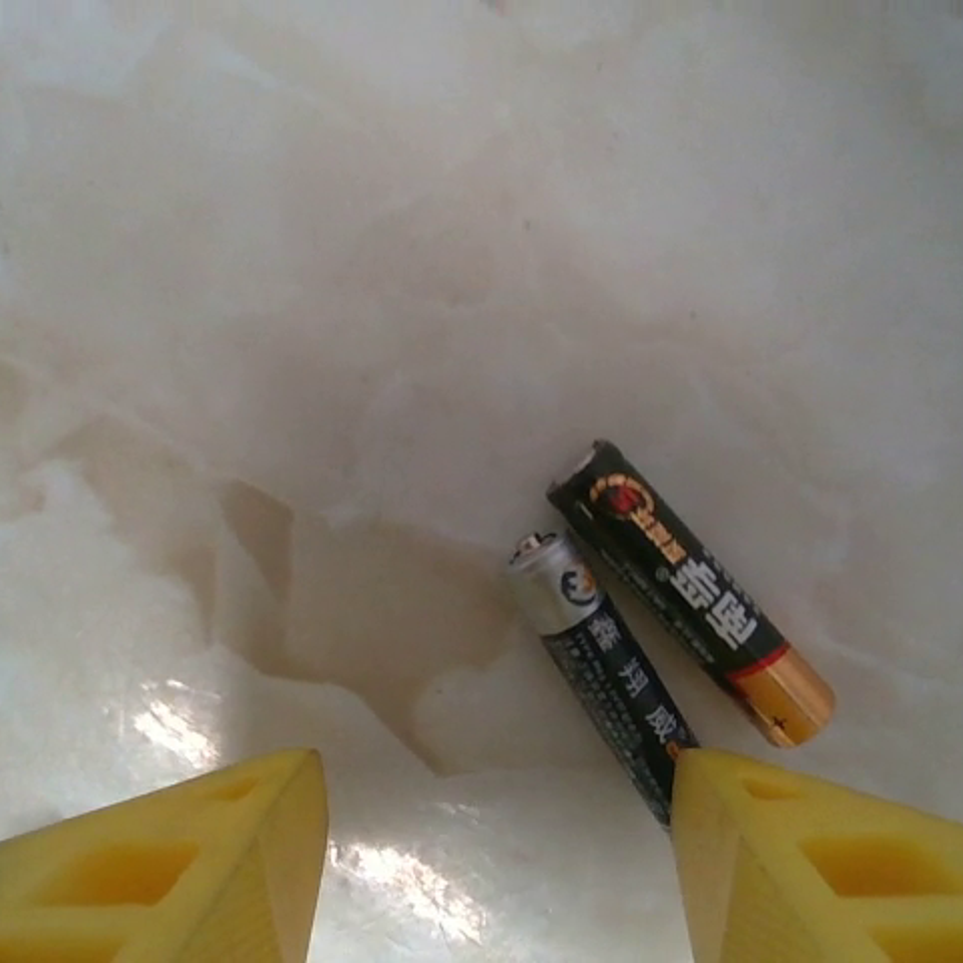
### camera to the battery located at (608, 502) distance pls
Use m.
around 0.091 m

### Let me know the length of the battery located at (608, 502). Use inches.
around 1.7 in

